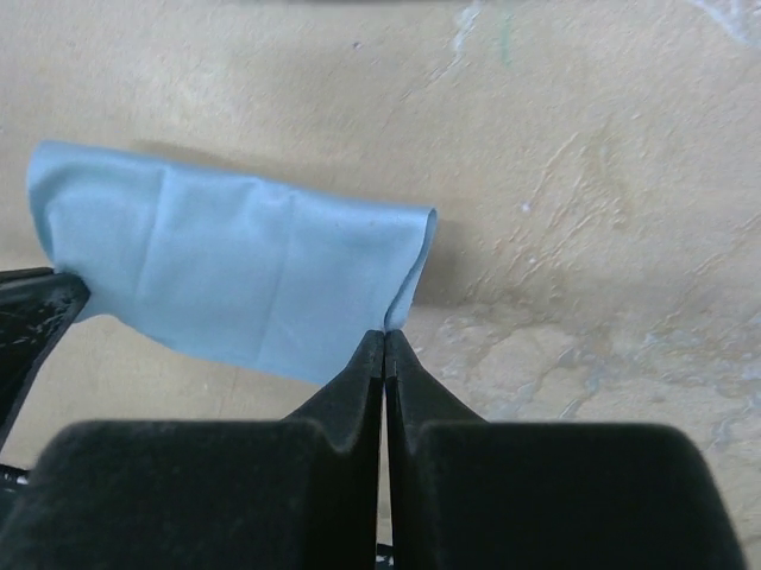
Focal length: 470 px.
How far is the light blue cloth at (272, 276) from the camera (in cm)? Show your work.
True size: about 12.5 cm
Opposite edges: (38, 234), (410, 302)
Apparent size = sqrt((410 - 38)^2 + (302 - 234)^2) = 378 px
Distance = focal length * true size / apparent size = 470 * 12.5 / 378 = 15.5 cm
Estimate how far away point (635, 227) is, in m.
0.163
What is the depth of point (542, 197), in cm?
16.4
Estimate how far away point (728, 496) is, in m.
0.194
